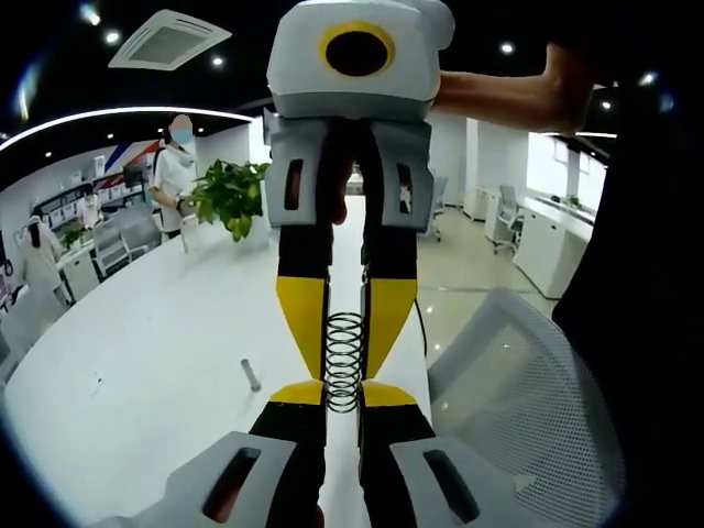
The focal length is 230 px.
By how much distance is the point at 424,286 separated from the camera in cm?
206.3

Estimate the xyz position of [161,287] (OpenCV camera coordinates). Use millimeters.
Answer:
(-571, 41, 553)

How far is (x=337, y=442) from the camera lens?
0.223m

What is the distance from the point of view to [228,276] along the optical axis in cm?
60.9

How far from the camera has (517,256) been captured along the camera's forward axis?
223.3 cm

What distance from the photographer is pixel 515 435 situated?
0.528 ft

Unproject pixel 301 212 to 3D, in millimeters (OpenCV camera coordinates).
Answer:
(-19, -27, 97)

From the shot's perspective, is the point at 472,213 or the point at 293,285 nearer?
the point at 293,285

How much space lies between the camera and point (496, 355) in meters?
0.232

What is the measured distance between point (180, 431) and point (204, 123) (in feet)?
22.885

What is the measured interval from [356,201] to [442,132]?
4461 millimetres

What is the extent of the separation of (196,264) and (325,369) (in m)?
0.792

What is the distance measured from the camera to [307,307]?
0.094m

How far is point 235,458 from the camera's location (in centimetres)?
4.4

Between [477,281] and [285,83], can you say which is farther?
[477,281]

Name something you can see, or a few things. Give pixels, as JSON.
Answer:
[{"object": "mesh chair", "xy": [517, 408]}, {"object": "small metal spring", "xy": [343, 364]}]

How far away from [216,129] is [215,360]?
23.081 ft

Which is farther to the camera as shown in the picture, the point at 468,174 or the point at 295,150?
the point at 468,174
